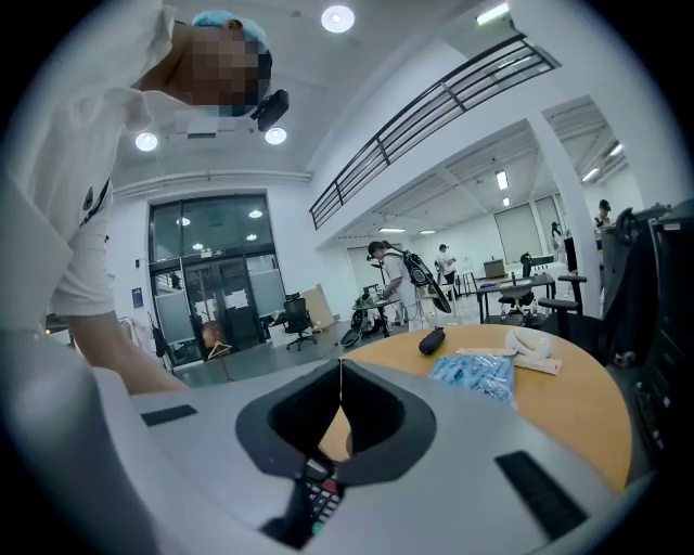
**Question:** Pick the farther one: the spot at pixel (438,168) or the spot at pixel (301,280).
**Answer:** The spot at pixel (301,280).

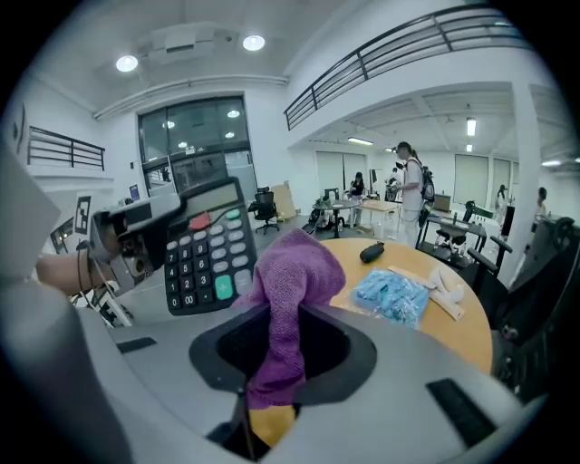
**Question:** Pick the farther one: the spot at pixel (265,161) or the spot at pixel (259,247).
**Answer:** The spot at pixel (265,161).

